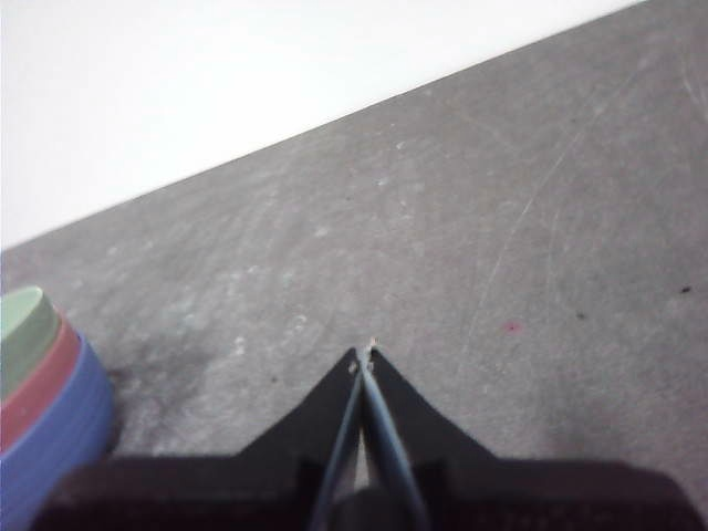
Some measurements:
> Please estimate the fingertips' distance from the green bowl at column 24, row 323. Answer in a sentence.
The green bowl at column 24, row 323 is 9.5 inches away.
